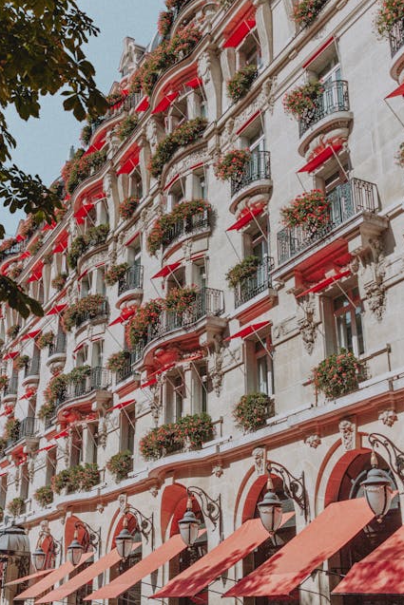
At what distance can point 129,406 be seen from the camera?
27.6m

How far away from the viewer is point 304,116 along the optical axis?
19.5 m

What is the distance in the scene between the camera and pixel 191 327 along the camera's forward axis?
22193mm

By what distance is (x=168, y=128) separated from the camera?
27865 millimetres

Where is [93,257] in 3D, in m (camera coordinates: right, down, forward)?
(-4.66, -1.92, 32.83)

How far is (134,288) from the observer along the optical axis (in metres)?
28.0

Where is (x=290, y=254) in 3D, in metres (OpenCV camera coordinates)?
(2.17, -1.19, 18.67)

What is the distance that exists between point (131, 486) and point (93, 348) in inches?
314

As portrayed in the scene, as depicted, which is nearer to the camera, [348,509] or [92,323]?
[348,509]

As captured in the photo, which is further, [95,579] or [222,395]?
[95,579]

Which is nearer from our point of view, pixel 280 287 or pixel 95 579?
pixel 280 287

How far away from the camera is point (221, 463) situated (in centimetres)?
2021

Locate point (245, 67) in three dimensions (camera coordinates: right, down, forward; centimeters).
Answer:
(135, -726, 2346)

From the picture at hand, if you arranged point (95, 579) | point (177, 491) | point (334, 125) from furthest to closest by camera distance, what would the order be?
1. point (95, 579)
2. point (177, 491)
3. point (334, 125)

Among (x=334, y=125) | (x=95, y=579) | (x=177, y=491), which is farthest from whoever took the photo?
(x=95, y=579)

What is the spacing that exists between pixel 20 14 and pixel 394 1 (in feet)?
35.9

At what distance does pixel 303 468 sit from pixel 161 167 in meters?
13.9

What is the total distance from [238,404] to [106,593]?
5.94 m

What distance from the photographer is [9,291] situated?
7519 millimetres

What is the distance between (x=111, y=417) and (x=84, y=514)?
363cm

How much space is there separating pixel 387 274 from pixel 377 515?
17.7ft

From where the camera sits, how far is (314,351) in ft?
57.9

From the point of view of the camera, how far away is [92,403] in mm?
29229
